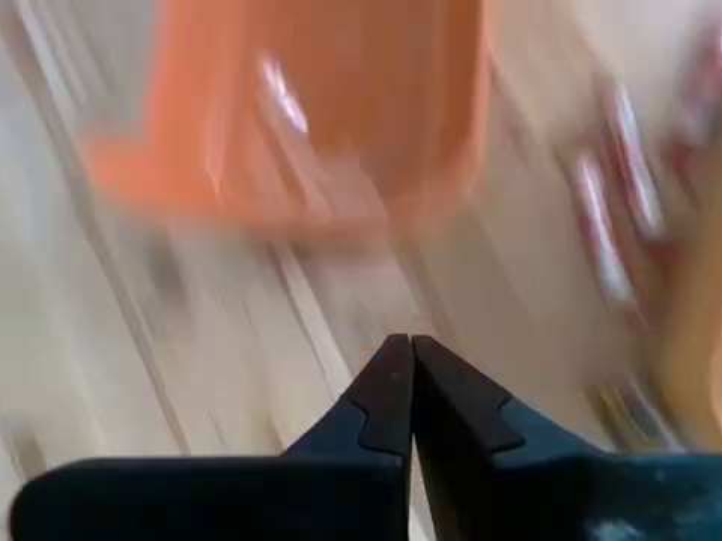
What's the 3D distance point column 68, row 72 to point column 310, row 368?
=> 219 mm
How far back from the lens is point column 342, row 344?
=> 234 mm
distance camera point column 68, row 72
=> 279 mm
